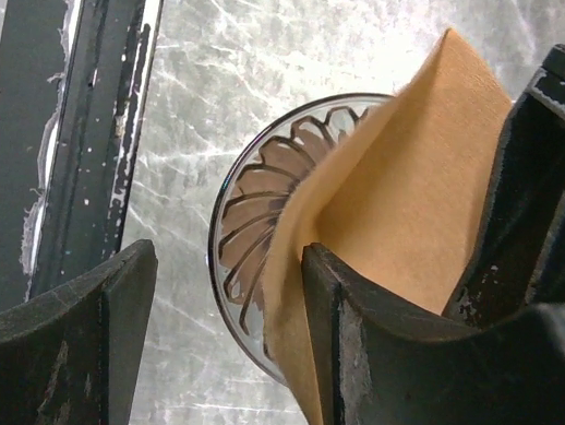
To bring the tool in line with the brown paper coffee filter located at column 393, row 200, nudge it right.
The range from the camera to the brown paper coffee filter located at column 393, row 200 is sixteen centimetres.
